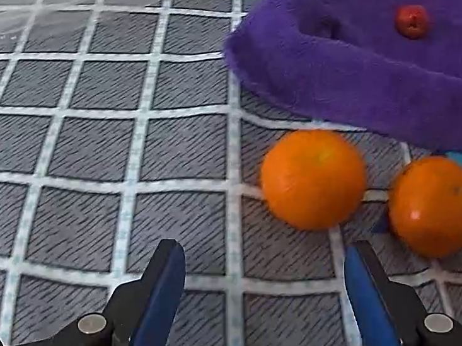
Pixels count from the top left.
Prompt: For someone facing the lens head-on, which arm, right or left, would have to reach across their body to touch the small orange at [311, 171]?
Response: Right

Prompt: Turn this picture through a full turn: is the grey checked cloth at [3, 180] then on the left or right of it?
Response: Left

